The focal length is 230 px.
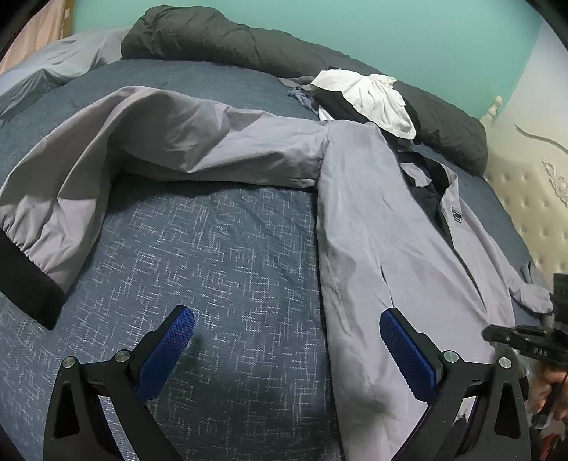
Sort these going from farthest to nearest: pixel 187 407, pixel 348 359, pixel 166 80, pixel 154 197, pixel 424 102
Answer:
pixel 424 102 → pixel 166 80 → pixel 154 197 → pixel 348 359 → pixel 187 407

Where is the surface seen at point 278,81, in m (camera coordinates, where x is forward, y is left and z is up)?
(0.652, 0.020, 0.509)

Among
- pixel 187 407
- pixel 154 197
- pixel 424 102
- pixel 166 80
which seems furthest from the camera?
pixel 424 102

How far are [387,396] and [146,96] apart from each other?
11.16 inches

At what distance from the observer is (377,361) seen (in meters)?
0.143

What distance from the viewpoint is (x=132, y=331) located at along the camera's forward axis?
12.7cm

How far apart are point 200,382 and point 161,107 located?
0.209m

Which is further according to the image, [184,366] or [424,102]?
[424,102]

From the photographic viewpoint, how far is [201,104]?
17.3cm

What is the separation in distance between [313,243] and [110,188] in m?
0.234

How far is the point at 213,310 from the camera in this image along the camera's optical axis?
16.6cm

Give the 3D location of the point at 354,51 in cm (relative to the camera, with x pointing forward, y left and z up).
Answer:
(75.4, -31.7, 81.8)

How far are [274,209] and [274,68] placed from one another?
67.1cm

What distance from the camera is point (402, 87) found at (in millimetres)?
754

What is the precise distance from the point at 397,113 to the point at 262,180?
506 mm

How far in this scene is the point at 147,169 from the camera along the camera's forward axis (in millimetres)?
198

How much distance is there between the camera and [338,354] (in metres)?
0.159

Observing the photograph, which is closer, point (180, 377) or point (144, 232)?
point (180, 377)

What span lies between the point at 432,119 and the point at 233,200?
40.24 inches

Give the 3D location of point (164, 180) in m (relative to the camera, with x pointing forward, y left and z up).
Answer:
(0.221, 0.132, 0.056)

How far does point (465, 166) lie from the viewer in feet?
2.821

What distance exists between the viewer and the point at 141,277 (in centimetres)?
15.5

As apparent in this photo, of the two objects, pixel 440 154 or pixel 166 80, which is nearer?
pixel 166 80
